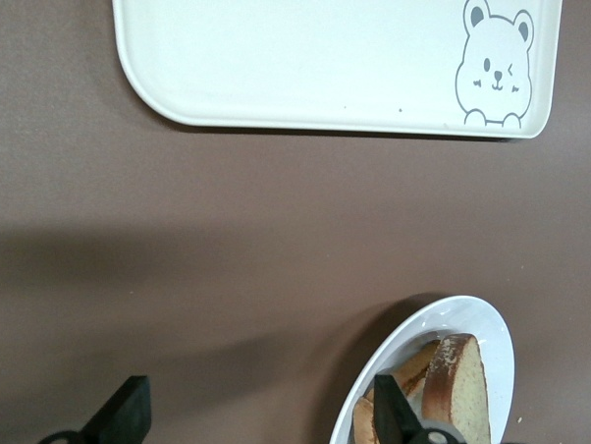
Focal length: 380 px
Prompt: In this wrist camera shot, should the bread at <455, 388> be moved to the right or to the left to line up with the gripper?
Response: Left

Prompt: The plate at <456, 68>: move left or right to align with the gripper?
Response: Left

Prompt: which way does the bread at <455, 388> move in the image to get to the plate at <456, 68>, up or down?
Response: Up

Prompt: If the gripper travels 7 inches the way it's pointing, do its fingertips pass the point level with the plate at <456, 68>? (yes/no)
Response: Yes

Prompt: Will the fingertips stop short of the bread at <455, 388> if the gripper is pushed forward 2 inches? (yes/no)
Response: Yes

